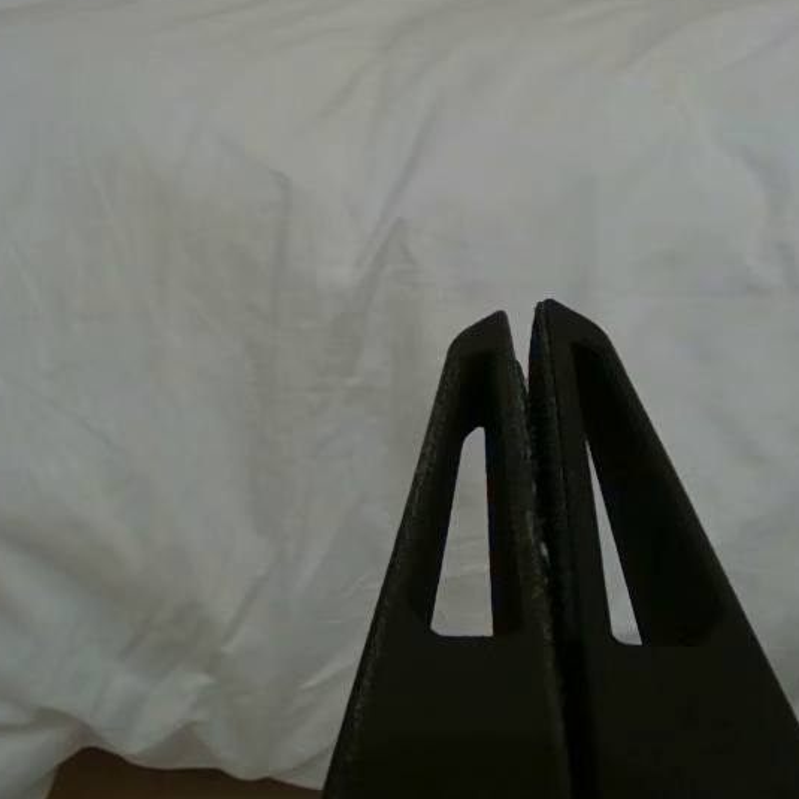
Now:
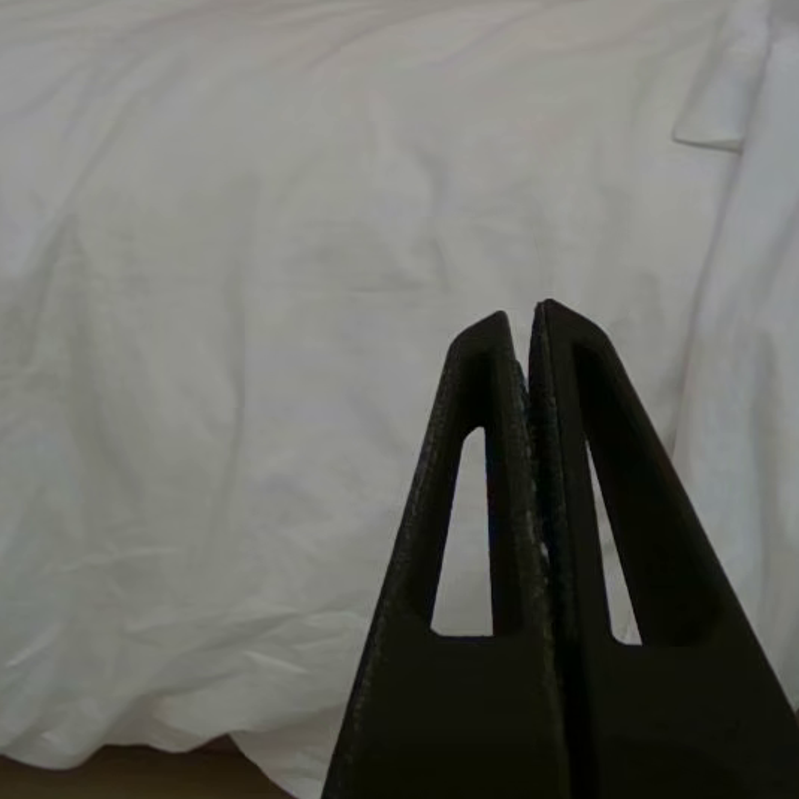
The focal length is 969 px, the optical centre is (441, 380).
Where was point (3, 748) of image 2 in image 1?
[281, 771]
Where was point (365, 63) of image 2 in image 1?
[671, 63]
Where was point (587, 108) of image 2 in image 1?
out of view
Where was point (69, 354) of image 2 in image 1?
[398, 365]
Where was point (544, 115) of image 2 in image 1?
out of view
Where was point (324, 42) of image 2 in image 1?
[621, 41]
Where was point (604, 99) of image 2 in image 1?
out of view
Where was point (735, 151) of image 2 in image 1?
out of view
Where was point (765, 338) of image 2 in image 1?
out of view
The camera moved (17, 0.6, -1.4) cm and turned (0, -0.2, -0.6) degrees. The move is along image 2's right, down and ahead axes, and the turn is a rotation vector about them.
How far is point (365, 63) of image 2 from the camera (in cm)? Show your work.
Match in image 1: (671, 63)
Lens distortion: small
Corrected for the turn = (671, 63) rotated by (0, 0.2, 0.6) degrees = (678, 65)
Shift in x = 678 - 365 = 313 px
Pixels from centre = 678 - 441 = 237 px
Depth = (focal length * move right - pixels from centre * move ahead) / shift = (969 * 17 - 237 * (-1.4)) / 313 = (16473 - (-331.8)) / 313 = 16804.8 / 313 = 53.7 cm
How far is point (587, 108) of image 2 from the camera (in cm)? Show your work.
Match in image 1: out of view, so can't triangulate
Estimated depth: about 50.9 cm
